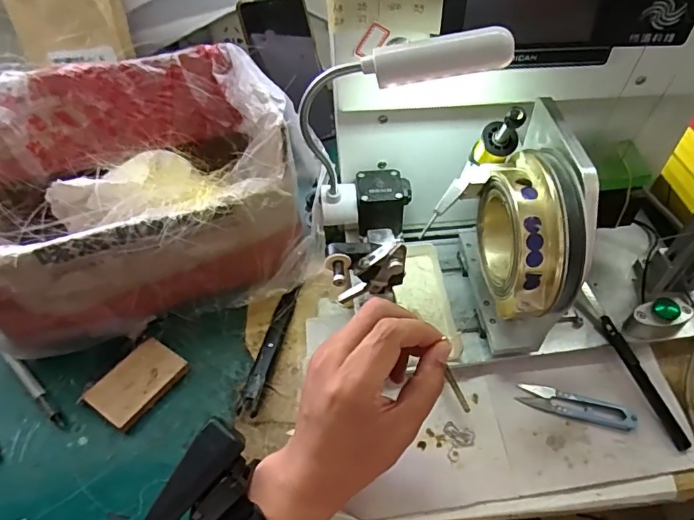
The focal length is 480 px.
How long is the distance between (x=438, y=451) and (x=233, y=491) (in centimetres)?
17.0

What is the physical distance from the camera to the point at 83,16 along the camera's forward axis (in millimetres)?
597

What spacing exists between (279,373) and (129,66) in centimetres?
31.4

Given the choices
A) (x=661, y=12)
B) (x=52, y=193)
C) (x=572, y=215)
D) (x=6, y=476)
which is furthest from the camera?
(x=52, y=193)

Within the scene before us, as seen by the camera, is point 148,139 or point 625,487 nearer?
point 625,487

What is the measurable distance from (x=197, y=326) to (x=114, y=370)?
75 millimetres

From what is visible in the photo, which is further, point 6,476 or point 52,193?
point 52,193

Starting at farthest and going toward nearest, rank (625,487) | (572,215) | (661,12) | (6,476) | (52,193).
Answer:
(52,193) → (6,476) → (625,487) → (661,12) → (572,215)

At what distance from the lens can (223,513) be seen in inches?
12.40

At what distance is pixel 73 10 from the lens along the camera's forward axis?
0.61 m

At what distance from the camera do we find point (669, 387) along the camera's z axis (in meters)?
0.41

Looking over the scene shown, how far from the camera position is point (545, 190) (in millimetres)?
305

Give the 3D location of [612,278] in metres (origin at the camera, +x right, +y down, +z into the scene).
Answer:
(0.275, 0.019, 0.473)

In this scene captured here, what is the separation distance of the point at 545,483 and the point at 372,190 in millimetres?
286

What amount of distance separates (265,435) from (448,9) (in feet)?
1.15

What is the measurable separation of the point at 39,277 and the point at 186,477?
0.649 feet

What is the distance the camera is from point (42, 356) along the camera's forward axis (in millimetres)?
456

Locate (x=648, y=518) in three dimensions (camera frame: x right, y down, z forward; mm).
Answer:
(354, 304, 525)

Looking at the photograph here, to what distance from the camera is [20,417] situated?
0.43 metres

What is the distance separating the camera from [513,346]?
1.335 feet

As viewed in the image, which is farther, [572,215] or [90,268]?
[90,268]

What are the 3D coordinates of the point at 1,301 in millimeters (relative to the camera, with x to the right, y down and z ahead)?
(-256, 32, 395)

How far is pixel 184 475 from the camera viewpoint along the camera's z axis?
1.047 ft
